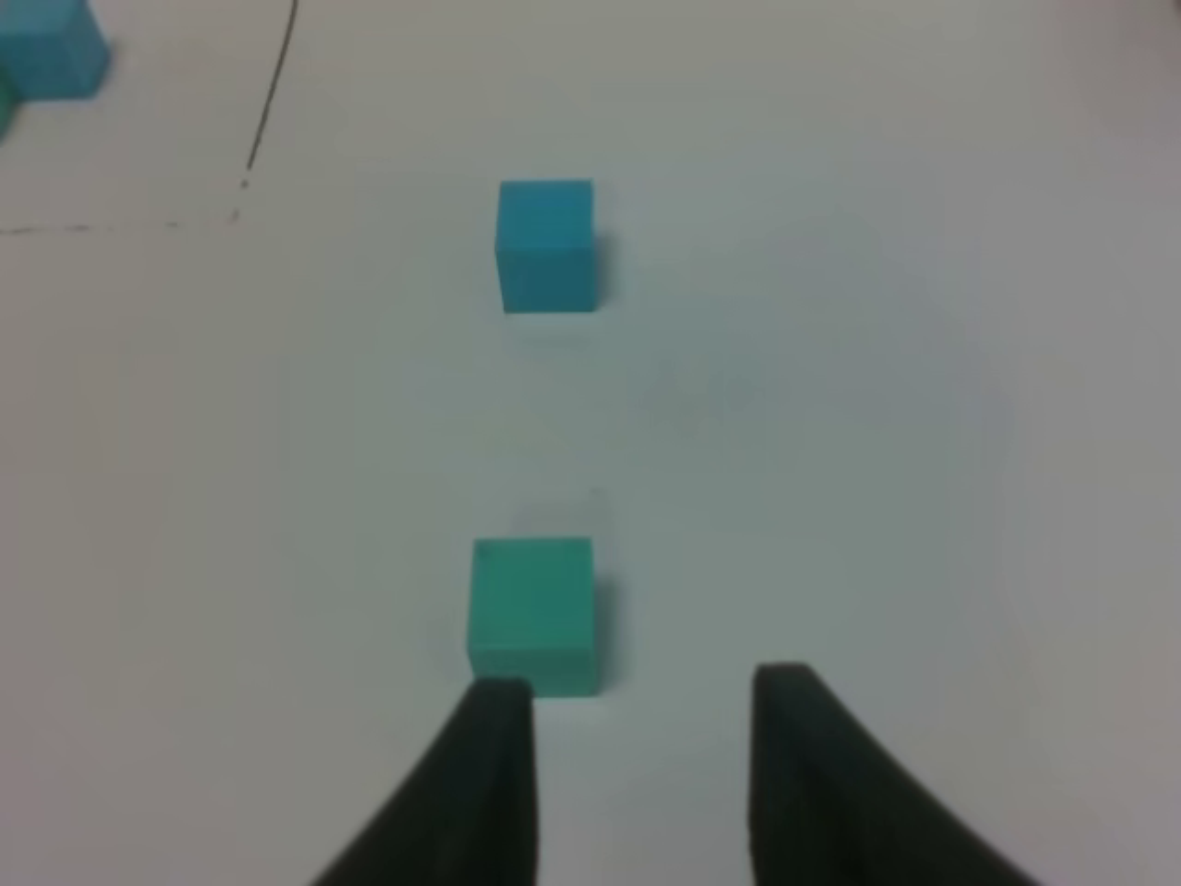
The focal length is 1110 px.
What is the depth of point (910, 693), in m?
0.373
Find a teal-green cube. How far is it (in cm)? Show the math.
Location: (532, 615)
Edges: (534, 538), (534, 694)
Apparent span = 694 - 538 = 156 px
Real span ≈ 5.2 cm
Distance = focal length × real span / apparent span = 1110 × 5.2 / 156 = 37.0 cm
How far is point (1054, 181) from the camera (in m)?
0.532
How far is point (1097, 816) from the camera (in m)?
0.347
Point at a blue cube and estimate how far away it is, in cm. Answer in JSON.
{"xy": [548, 246], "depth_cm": 45.2}
